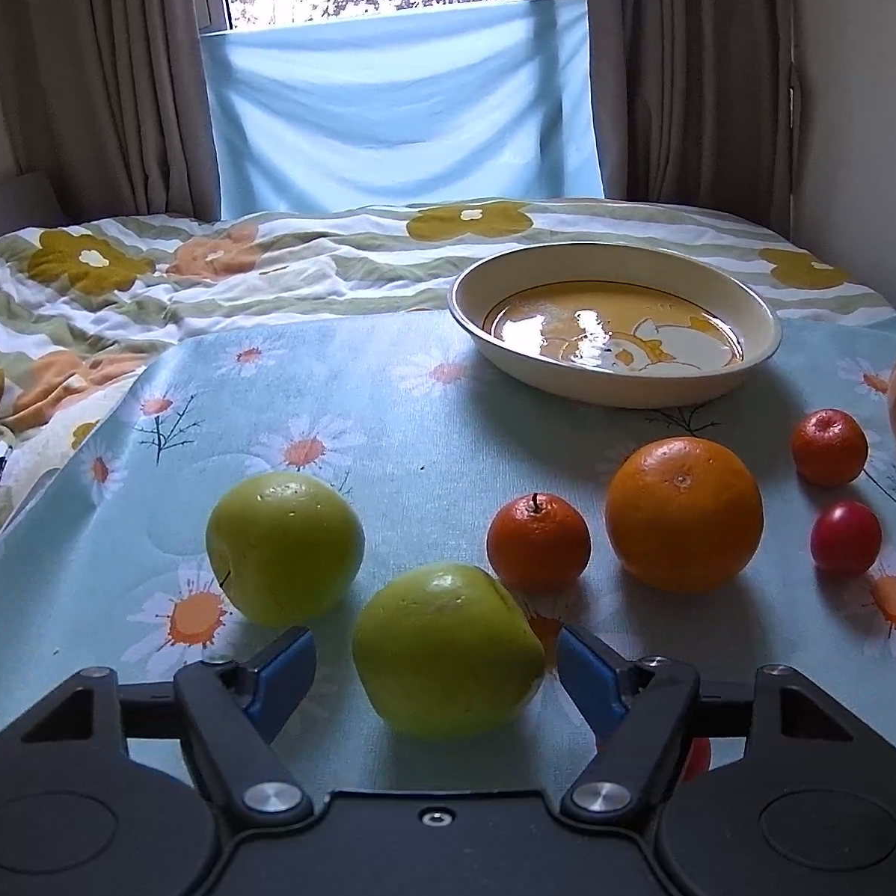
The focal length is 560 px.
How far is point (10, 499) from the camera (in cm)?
57.9
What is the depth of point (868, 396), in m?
0.273
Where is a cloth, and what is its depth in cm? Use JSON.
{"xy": [390, 408], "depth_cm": 29.6}
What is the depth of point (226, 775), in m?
0.066
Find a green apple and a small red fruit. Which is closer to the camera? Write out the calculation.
Green apple: at (447, 654), depth ≈ 12.9 cm
Small red fruit: at (847, 533), depth ≈ 17.5 cm
Depths: 12.9 < 17.5
Answer: green apple
